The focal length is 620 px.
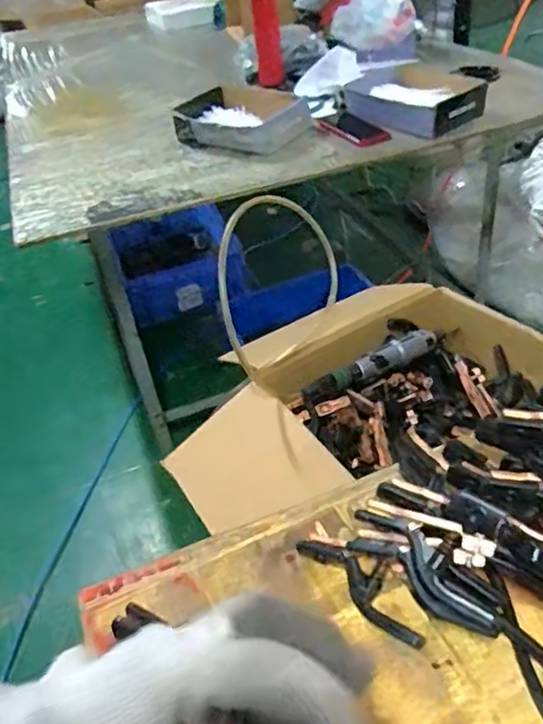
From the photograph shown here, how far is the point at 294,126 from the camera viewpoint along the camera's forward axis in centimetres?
129.7

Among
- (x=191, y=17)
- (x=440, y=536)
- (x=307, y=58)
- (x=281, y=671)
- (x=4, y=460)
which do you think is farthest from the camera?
(x=191, y=17)

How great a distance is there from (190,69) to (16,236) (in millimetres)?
974

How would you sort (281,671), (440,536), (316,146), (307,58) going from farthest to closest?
1. (307,58)
2. (316,146)
3. (440,536)
4. (281,671)

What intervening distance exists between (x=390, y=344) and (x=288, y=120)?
1.968 feet

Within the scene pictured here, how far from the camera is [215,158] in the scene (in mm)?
1311

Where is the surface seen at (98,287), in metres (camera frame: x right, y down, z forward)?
(-0.757, -0.330, 2.767)

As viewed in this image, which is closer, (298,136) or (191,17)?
(298,136)

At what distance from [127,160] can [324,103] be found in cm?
47.4

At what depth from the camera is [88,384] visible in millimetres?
2242

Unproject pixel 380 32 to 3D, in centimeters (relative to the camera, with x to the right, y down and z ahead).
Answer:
(28.7, -86.4, 160.4)

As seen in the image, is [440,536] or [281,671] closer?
[281,671]

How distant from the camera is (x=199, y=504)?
0.863 meters

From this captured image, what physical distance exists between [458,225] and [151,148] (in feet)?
3.550

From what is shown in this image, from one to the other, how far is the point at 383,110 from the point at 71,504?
1.301m

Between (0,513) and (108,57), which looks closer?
(0,513)

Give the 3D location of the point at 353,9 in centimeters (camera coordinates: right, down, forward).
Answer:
(21.3, -90.9, 158.0)

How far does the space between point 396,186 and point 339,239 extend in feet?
1.250

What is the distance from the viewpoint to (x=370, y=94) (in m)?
1.343

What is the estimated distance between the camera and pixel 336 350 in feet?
3.113

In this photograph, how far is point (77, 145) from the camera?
150.3 cm

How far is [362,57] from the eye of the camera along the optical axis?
1.577 meters

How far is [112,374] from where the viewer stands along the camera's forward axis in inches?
90.25
